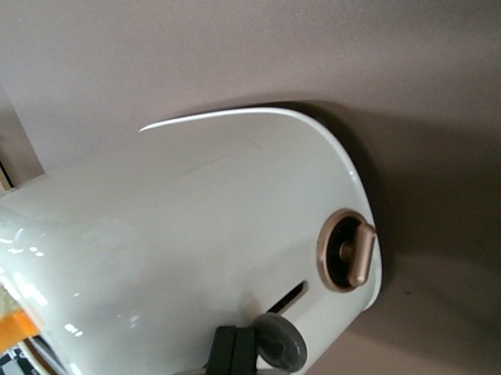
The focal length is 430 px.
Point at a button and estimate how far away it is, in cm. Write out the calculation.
Pixel: (283, 342)
Edges: (255, 319), (303, 366)
Apparent span = √((303 - 255)² + (366 - 319)²) = 67 px
Real span ≈ 2.4 cm
Distance = focal length · real span / apparent span = 430 · 2.4 / 67 = 15.4 cm
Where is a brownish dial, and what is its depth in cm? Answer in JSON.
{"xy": [345, 250], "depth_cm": 20.0}
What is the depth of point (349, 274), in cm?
19.7
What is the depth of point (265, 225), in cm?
17.7
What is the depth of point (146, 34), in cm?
31.1
